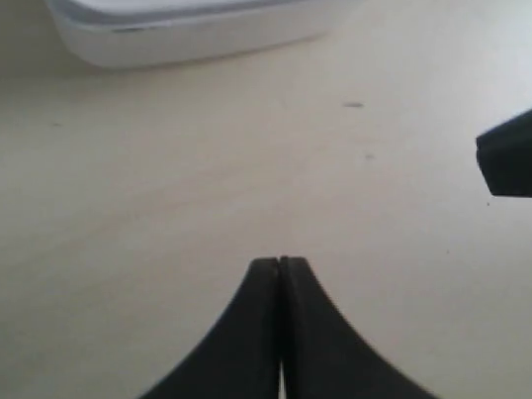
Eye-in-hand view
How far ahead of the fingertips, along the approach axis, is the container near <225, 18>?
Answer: 12.8cm
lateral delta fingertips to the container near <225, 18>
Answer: 2.3cm left
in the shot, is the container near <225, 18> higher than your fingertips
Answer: yes
